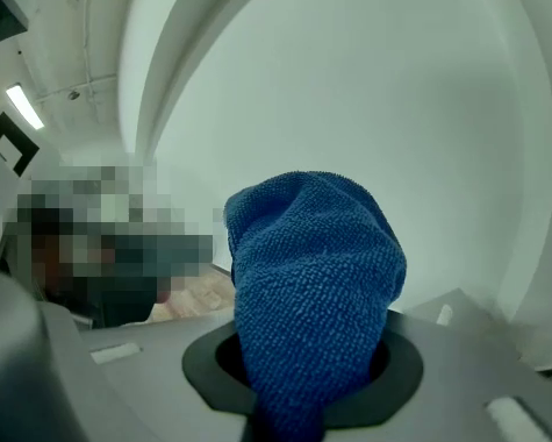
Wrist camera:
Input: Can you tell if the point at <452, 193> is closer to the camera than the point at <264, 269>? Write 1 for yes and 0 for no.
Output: 0
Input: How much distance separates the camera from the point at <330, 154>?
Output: roughly 42.9 cm
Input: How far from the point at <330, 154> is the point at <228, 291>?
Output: roughly 130.7 cm
